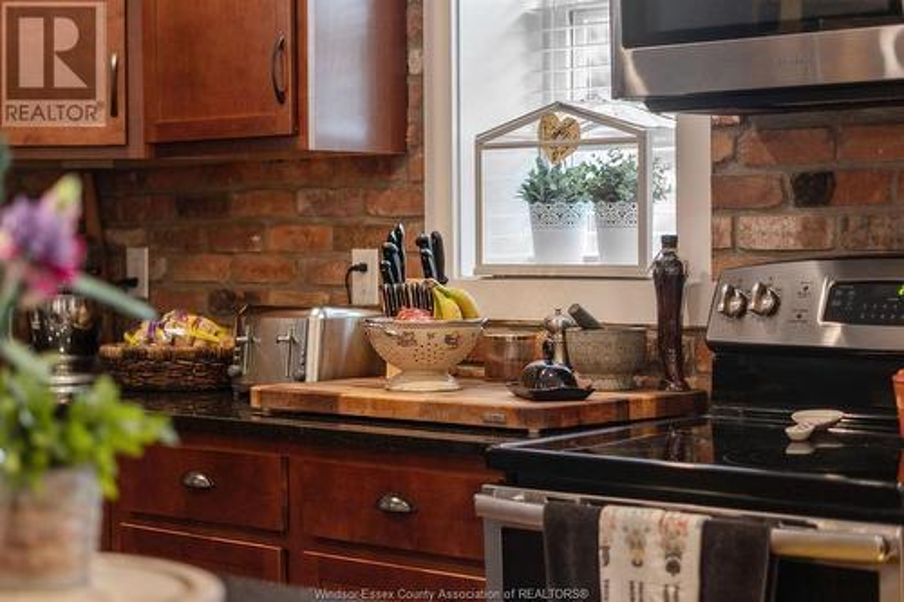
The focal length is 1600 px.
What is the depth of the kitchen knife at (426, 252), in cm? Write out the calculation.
Edges: (422, 232), (427, 278)
Actual span parallel to the image plane ≈ 8.6 cm
Span in the image = √((427 − 422)² + (278 − 232)²) = 46 px
Distance from the camera = focal length × actual span / span in the image = 1600 × 8.6 / 46 = 299.1 cm
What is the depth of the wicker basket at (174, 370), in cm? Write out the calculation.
Edges: (100, 366), (229, 370)
Actual span parallel to the image plane ≈ 26.7 cm
Span in the image = √((229 − 100)² + (370 − 366)²) = 129 px
Distance from the camera = focal length × actual span / span in the image = 1600 × 26.7 / 129 = 331.2 cm
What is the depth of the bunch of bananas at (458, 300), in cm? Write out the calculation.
Edges: (433, 311), (479, 311)
Actual span parallel to the image plane ≈ 8.4 cm
Span in the image = 479 − 433 = 46 px
Distance from the camera = focal length × actual span / span in the image = 1600 × 8.4 / 46 = 292.2 cm
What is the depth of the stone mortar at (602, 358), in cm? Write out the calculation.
Edges: (568, 358), (648, 358)
Actual span parallel to the image plane ≈ 14.1 cm
Span in the image = 648 − 568 = 80 px
Distance from the camera = focal length × actual span / span in the image = 1600 × 14.1 / 80 = 282.0 cm
